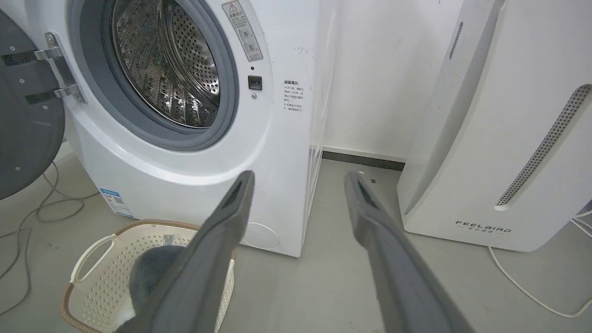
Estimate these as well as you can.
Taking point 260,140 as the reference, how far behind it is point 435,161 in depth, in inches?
About 5.5 in.
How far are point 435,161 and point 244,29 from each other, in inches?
Approximately 20.9 in.
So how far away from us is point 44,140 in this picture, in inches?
Its depth is about 17.7 in.
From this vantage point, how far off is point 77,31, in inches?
Point 77,31 sits about 15.2 in away.
